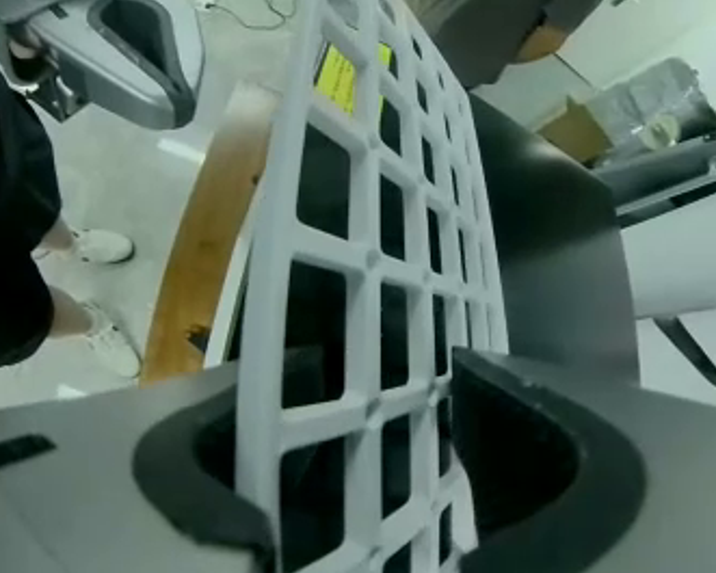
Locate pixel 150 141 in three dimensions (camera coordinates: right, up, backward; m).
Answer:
(-0.936, 0.583, -1.222)

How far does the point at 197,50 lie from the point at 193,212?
506mm

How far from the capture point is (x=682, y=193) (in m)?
0.67

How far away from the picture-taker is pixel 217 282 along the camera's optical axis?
1.939 ft

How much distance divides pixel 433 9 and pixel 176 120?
1.11 meters

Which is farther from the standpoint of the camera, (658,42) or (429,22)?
(658,42)

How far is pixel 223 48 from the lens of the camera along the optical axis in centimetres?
137.8

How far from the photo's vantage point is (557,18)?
0.62m

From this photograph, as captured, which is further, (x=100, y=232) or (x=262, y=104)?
(x=100, y=232)

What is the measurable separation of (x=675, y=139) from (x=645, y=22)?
2.95 meters

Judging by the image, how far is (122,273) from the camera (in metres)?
1.16

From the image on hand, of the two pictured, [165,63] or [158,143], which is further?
[158,143]

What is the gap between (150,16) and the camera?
0.427ft

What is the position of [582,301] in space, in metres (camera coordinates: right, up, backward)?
(0.180, -0.021, -0.237)

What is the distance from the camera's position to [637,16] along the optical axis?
1.76m

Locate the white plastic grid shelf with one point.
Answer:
[370, 187]

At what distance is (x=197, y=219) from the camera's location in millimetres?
592

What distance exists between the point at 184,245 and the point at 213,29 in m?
1.60
